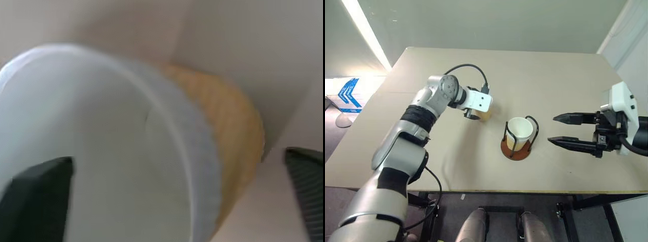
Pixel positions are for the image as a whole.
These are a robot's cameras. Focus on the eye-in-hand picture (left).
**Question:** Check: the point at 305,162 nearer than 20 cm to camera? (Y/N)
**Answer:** Y

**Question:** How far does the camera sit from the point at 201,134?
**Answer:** 9.2 cm

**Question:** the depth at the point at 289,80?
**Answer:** 14.1 cm

